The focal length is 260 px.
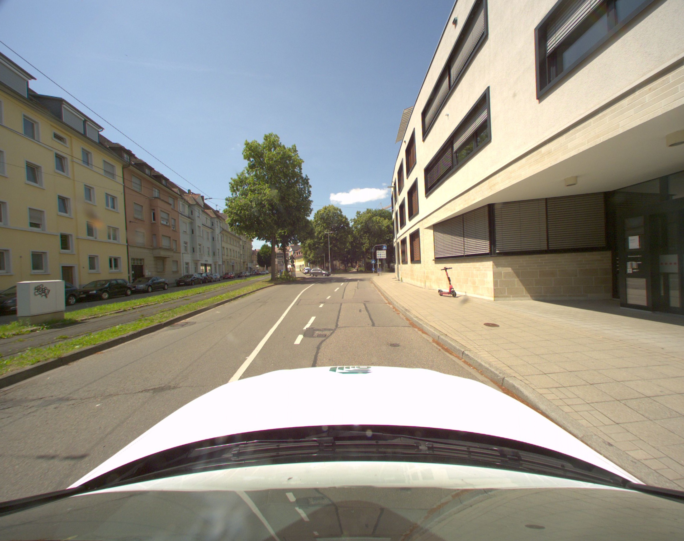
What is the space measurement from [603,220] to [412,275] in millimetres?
10915

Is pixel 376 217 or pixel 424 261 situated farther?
pixel 376 217

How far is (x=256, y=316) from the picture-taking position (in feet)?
28.4

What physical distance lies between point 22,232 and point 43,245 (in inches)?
62.9

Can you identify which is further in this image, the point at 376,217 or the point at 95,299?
the point at 376,217

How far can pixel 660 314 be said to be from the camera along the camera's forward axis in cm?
556

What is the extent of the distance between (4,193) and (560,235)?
29524 mm

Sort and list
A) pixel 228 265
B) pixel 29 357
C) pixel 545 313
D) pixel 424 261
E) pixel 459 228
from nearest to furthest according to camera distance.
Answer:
pixel 29 357 < pixel 545 313 < pixel 459 228 < pixel 424 261 < pixel 228 265

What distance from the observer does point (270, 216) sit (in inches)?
1116

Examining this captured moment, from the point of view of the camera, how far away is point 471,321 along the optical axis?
6.00 m

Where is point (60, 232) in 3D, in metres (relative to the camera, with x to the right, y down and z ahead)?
(-22.11, -2.77, 19.73)

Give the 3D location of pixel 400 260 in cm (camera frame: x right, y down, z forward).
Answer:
(504, -83, 2414)

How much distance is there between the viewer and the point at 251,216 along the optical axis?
85.8 feet

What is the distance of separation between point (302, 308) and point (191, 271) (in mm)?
42581

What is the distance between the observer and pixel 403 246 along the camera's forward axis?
2270cm

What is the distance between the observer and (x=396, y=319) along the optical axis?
7.48 m

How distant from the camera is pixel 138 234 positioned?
2989 centimetres

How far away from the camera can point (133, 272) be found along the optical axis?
28644 mm

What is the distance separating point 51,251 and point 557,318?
2957 centimetres

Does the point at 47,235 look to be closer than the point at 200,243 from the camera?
Yes

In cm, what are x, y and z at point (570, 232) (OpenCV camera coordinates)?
(726, -115, 830)

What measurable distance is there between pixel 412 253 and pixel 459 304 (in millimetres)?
10369

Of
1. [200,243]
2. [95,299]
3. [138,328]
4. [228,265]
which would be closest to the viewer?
[138,328]
